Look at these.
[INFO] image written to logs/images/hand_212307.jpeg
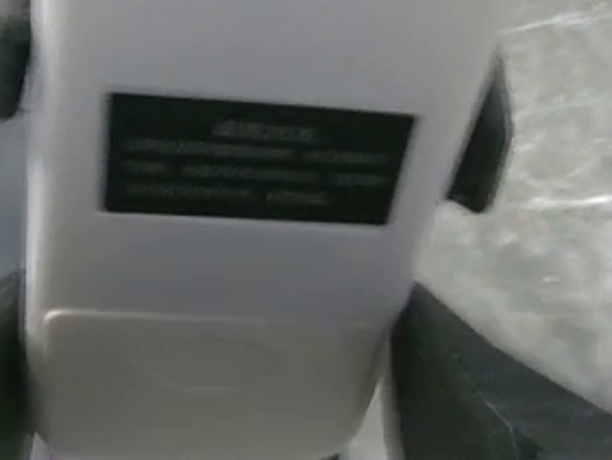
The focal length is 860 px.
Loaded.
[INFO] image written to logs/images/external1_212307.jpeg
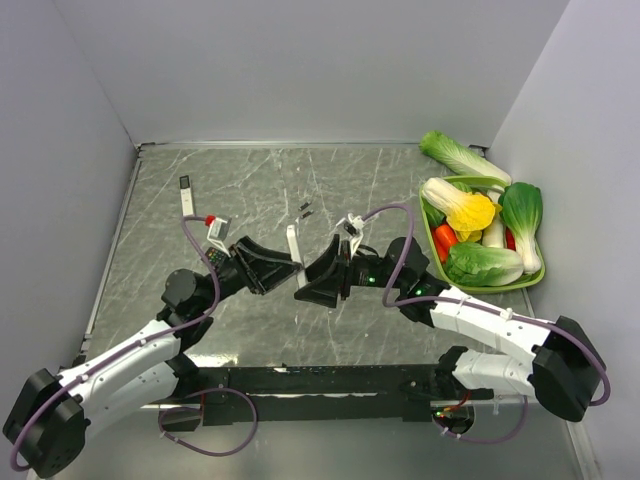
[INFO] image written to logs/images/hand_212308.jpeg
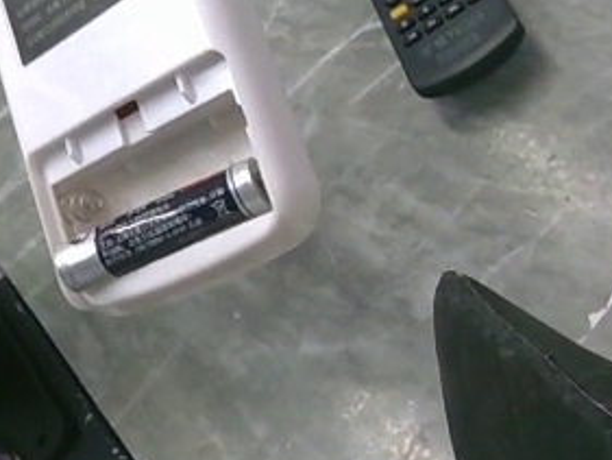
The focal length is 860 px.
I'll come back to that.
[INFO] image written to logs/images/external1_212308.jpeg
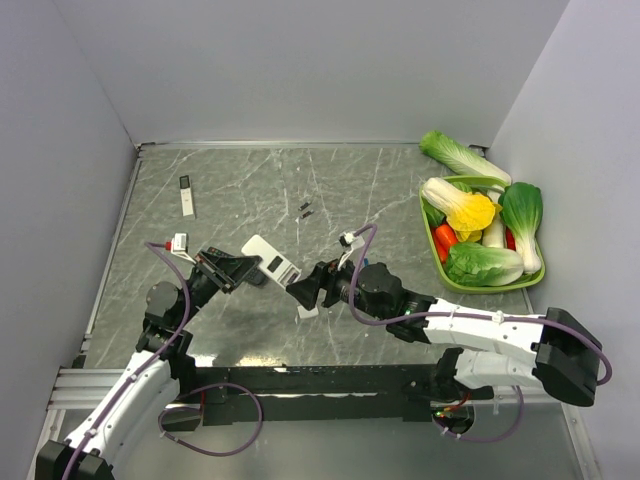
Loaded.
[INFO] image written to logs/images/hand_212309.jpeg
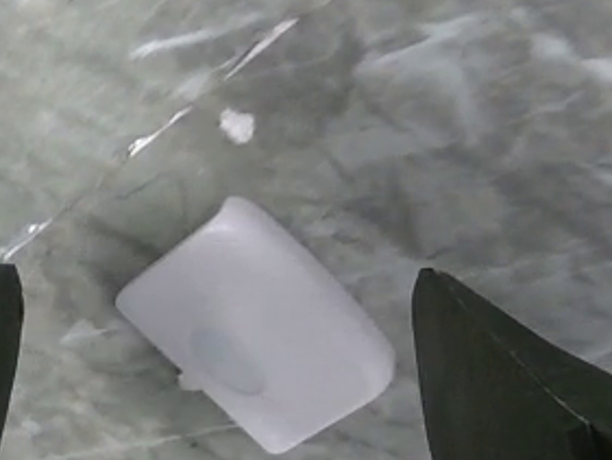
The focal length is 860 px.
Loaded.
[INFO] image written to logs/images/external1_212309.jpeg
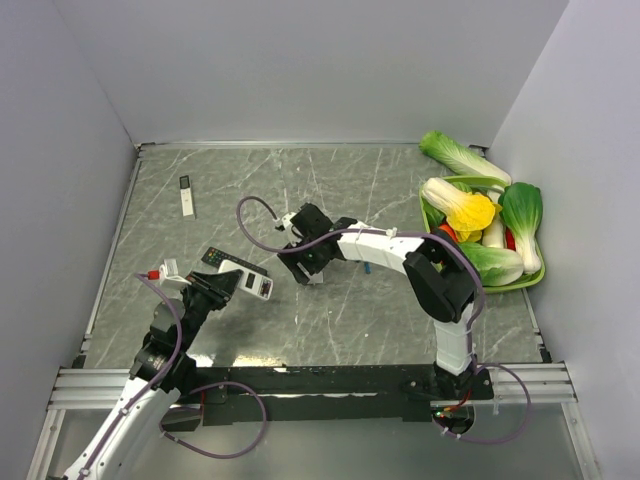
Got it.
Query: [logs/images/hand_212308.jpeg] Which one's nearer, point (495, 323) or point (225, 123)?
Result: point (495, 323)
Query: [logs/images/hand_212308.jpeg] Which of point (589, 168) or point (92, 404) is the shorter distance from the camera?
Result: point (589, 168)
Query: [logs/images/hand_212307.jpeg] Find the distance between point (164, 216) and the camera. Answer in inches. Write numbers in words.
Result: four inches
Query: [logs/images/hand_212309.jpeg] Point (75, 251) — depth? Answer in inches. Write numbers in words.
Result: seven inches
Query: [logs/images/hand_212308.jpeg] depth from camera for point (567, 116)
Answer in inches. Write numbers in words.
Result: thirteen inches
